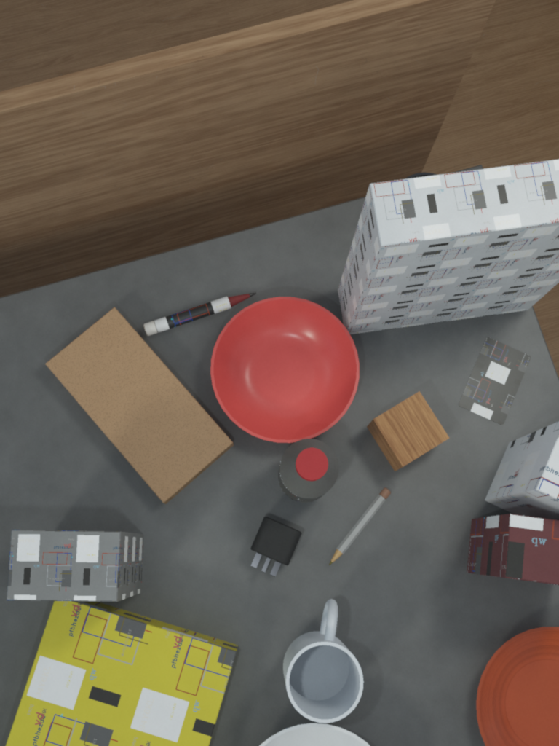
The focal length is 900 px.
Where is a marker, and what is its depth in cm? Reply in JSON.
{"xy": [193, 313], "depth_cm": 99.1}
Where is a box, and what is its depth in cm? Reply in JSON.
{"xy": [515, 548], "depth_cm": 81.2}
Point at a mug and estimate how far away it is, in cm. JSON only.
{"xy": [322, 672], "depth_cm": 93.1}
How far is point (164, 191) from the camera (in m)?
1.124
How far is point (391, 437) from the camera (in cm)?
92.6
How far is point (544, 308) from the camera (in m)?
1.655
